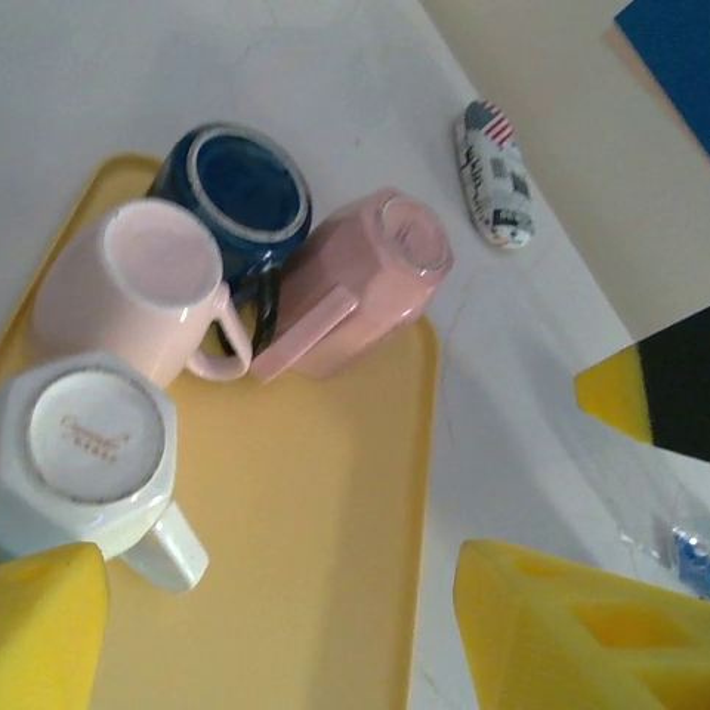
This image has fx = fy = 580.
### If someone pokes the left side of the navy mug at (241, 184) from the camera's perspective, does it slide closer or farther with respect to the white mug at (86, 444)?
farther

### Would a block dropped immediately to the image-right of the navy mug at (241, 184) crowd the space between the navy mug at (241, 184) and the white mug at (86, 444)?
no

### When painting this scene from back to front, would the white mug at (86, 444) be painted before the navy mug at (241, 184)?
no

